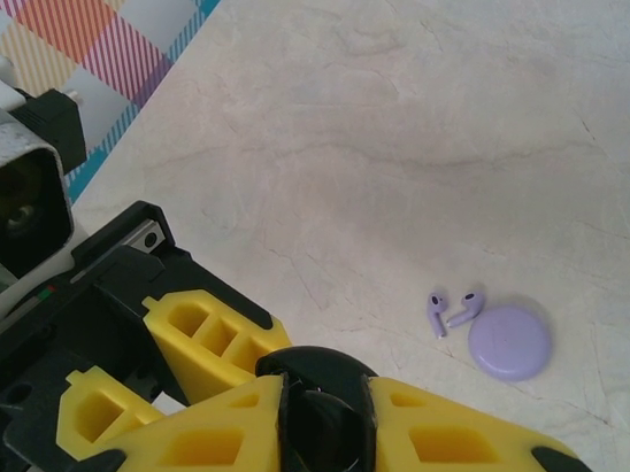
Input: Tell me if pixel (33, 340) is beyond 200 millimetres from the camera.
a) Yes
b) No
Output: b
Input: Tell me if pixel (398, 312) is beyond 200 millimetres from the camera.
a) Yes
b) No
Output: a
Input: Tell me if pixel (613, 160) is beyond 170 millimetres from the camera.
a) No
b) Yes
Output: b
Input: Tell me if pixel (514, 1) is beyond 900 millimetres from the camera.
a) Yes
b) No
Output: b
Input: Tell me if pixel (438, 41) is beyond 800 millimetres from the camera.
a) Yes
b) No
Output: b
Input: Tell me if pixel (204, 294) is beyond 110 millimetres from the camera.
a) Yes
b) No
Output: a
